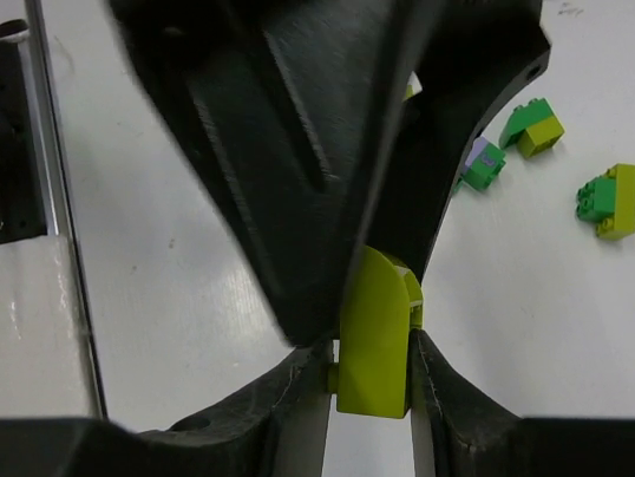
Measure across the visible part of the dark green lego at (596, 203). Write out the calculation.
Real size ≈ 4.0 cm
Edges: (596, 178), (596, 222)
Apparent size = 222 - 178 = 44 px
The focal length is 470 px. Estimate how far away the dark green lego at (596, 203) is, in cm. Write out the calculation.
Depth = focal length × real size / apparent size = 470 × 4.0 / 44 = 42.7 cm
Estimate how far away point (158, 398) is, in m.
0.408
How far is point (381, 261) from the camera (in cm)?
13.2
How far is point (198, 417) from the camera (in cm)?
7.9
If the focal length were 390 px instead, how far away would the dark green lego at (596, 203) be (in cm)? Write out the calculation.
Depth = focal length × real size / apparent size = 390 × 4.0 / 44 = 35.5 cm
